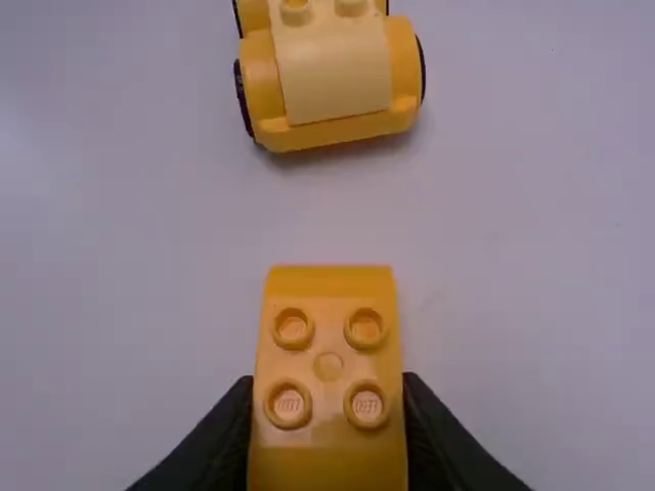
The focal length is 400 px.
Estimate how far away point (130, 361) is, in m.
0.113
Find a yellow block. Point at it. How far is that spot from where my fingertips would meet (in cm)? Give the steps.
Where the fingertips would meet: at (331, 397), depth ≈ 9.5 cm
Yellow block: at (329, 427), depth ≈ 8.2 cm
Ahead = object depth - fingertip depth = 8.2 - 9.5 = -1.3 cm
Right of the fingertips ≈ -0.1 cm
Down from the fingertips ≈ 0.1 cm
Distance = sqrt(ahead^2 + right^2 + down^2) = sqrt((-1.3)^2 + (-0.1)^2 + 0.1^2) = 1.3 cm
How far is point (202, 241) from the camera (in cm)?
13.1
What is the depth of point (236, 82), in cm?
12.7
